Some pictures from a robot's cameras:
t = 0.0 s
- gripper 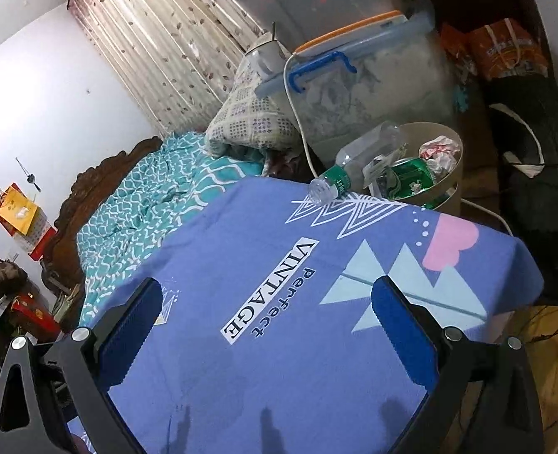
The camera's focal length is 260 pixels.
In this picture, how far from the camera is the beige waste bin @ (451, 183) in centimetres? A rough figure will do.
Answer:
about 30cm
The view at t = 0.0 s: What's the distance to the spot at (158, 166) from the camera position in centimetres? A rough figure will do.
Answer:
about 193cm
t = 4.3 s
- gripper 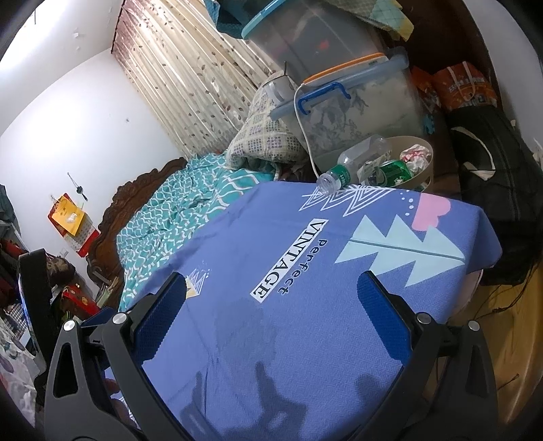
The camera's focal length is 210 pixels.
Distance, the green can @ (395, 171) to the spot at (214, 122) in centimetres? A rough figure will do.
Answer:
about 177cm
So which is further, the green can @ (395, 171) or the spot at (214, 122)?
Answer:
the spot at (214, 122)
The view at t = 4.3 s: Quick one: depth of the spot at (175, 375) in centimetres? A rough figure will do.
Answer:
about 24cm
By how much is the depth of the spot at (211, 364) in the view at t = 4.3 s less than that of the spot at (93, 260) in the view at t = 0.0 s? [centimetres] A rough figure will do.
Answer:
89cm
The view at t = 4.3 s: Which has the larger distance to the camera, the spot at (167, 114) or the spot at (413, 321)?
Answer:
the spot at (167, 114)
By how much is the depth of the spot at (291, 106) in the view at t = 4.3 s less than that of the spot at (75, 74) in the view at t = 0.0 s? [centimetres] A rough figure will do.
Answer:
106cm
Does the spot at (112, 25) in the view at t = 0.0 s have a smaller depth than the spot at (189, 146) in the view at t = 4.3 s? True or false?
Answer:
true
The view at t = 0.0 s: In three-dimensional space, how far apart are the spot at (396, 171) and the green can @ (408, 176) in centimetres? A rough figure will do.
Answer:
about 2cm
